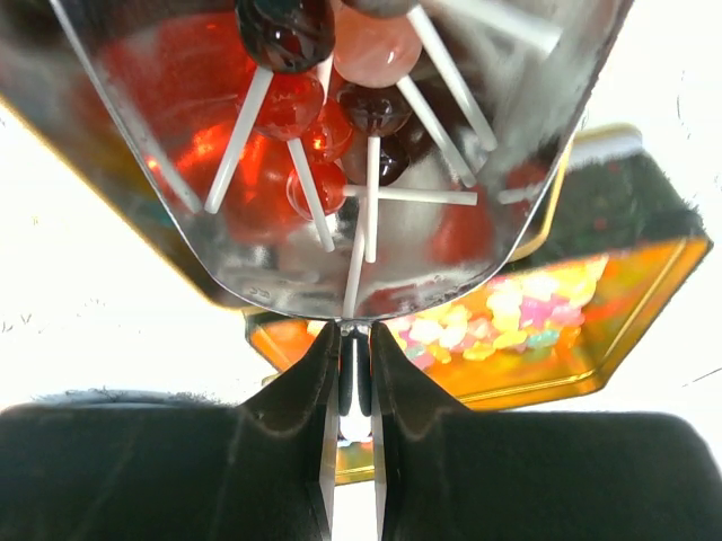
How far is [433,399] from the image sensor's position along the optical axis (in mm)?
83

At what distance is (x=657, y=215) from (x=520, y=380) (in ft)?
0.56

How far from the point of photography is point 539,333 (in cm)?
27.9

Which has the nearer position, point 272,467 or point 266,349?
point 272,467

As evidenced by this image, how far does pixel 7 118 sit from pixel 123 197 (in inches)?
2.57

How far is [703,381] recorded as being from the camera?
484 mm

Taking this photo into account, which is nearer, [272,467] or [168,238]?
[272,467]

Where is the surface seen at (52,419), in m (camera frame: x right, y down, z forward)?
(-0.024, 0.011, 0.034)

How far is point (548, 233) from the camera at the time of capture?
149 mm

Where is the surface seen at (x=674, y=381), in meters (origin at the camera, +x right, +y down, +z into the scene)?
(0.334, 0.113, 0.469)

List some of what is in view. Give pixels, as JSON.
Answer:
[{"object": "dark red lollipop", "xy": [373, 108]}]

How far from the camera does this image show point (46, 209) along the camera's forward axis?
0.566ft

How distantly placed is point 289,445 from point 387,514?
3.1 cm

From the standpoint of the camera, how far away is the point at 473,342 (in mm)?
287

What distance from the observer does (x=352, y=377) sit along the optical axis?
0.11 metres

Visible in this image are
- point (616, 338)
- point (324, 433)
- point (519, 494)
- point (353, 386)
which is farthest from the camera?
point (616, 338)

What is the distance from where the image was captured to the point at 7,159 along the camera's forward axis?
0.498 ft

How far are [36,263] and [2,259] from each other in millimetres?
12
